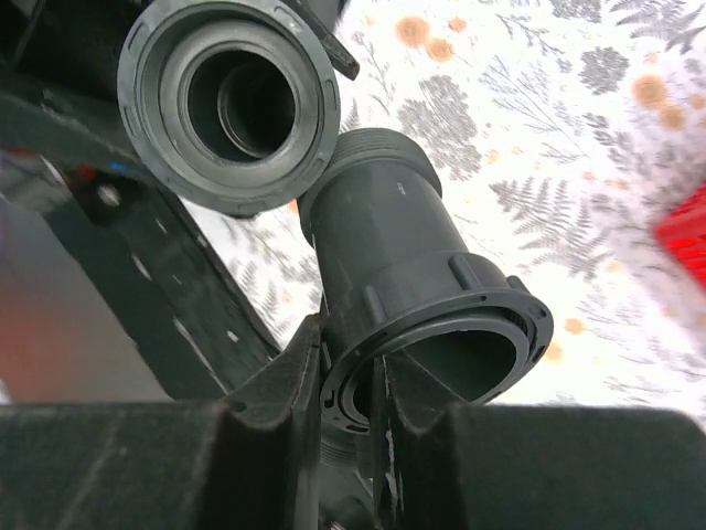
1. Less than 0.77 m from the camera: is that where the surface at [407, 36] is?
yes
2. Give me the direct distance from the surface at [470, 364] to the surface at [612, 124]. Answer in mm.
approx. 487 mm
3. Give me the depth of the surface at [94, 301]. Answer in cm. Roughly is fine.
approx. 48 cm
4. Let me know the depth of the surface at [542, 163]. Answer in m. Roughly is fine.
approx. 0.50 m
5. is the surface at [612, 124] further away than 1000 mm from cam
no
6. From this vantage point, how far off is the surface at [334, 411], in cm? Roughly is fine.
approx. 13 cm
